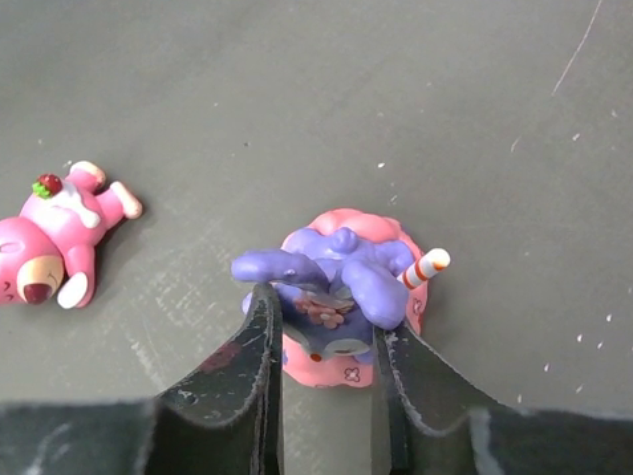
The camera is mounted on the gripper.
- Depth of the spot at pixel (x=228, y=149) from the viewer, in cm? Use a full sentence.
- From where the picture was taken, the spot at pixel (x=228, y=149) is about 22.8 cm away.
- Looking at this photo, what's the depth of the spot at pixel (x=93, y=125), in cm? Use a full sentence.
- Seen from the camera, the spot at pixel (x=93, y=125) lies at a depth of 24.7 cm.
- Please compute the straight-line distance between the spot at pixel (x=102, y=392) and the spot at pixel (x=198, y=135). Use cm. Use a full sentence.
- The actual distance between the spot at pixel (x=102, y=392) and the spot at pixel (x=198, y=135) is close to 11.2 cm.
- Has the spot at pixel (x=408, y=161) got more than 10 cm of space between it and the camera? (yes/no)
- yes
